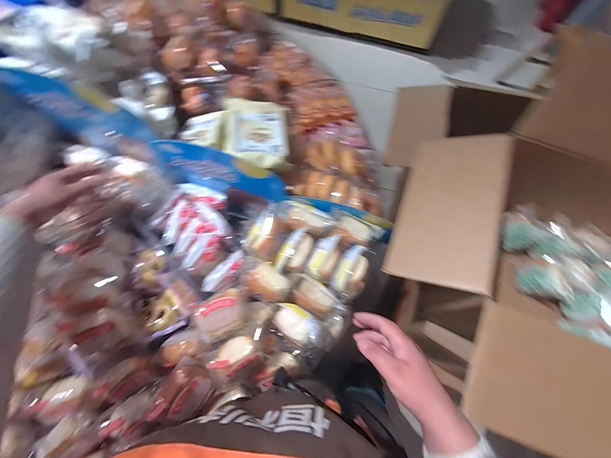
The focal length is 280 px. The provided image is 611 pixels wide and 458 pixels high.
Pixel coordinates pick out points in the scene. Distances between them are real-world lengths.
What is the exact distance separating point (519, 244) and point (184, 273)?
0.777 metres

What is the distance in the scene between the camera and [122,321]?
48.4cm

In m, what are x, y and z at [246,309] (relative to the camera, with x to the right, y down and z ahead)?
(-0.117, 0.161, 0.546)

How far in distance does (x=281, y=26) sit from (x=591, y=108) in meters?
1.903

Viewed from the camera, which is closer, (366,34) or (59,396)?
(59,396)

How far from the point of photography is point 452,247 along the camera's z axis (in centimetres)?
46.6

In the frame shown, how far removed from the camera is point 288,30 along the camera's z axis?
2.036 m

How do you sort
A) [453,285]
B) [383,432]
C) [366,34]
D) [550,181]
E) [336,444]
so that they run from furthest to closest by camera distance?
[366,34], [550,181], [383,432], [453,285], [336,444]

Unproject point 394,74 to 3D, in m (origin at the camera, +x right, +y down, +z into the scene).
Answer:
(0.708, -1.226, 2.182)

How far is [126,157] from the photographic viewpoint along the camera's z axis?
1.993ft

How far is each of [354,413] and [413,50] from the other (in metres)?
2.393

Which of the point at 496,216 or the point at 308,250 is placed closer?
the point at 496,216

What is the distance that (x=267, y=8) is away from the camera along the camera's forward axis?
6.460 ft

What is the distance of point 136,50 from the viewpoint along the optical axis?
0.586 metres

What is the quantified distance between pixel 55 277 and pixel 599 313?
3.519 ft

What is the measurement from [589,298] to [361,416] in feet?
1.900

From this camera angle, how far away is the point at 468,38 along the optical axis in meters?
1.898

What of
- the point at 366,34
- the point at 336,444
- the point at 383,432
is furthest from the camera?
the point at 366,34

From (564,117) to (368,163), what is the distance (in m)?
0.939

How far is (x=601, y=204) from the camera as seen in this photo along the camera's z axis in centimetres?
91.5

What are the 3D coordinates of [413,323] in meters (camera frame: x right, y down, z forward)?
(0.297, 0.260, 0.757)

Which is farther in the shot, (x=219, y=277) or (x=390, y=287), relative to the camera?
(x=390, y=287)

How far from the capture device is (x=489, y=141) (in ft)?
1.675
